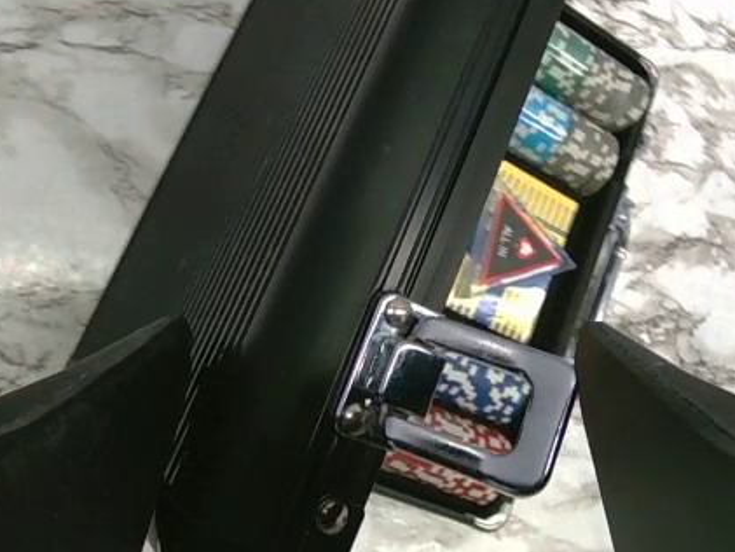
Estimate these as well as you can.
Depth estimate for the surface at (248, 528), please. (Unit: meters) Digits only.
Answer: 0.126
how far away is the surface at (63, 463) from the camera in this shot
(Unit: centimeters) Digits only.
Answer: 9.9
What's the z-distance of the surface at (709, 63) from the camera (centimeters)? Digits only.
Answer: 47.4
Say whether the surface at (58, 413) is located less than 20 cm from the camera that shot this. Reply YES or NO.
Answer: YES
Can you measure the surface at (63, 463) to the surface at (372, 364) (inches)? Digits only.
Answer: 2.0
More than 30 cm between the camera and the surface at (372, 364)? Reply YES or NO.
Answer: NO
